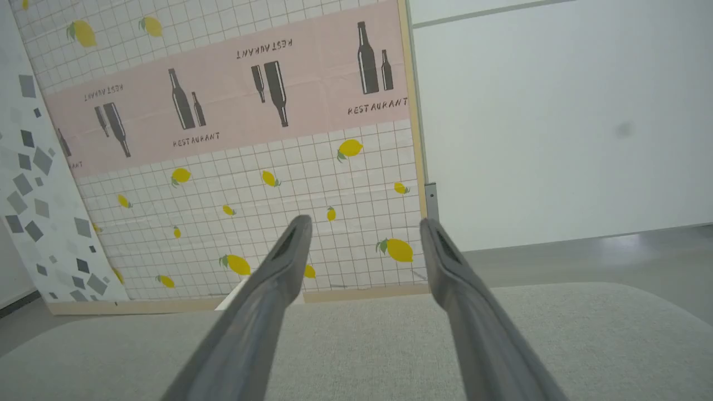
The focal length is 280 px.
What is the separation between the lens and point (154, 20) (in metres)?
0.79

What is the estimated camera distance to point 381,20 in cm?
72.6

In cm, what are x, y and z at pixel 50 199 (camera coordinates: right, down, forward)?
(-119.4, 0.2, 101.5)

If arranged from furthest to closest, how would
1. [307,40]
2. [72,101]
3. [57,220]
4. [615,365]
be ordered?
[57,220]
[72,101]
[307,40]
[615,365]

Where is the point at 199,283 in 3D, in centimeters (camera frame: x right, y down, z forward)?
(-60.4, 32.4, 104.0)

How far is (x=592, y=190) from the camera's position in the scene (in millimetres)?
926

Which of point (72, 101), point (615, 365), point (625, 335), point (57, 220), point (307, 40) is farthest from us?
point (57, 220)

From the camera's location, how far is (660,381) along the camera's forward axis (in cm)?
23.2

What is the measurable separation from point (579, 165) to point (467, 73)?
48.9 cm

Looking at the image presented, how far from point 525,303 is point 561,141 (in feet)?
2.52

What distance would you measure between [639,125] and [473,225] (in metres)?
0.61

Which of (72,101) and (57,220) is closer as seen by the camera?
(72,101)

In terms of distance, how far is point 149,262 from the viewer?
1041mm

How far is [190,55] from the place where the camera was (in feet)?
2.65

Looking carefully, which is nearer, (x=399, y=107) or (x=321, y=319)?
(x=321, y=319)

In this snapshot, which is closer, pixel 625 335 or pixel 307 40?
pixel 625 335

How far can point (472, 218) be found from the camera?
100.7cm

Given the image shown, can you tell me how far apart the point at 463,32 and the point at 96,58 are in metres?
1.17

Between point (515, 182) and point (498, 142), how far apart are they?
0.15 meters

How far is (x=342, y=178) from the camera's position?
85.1 cm

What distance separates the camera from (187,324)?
17.20 inches

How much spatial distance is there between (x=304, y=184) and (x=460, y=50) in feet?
2.12

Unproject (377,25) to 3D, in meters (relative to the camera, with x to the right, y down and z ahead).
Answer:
(0.056, -0.463, 0.731)
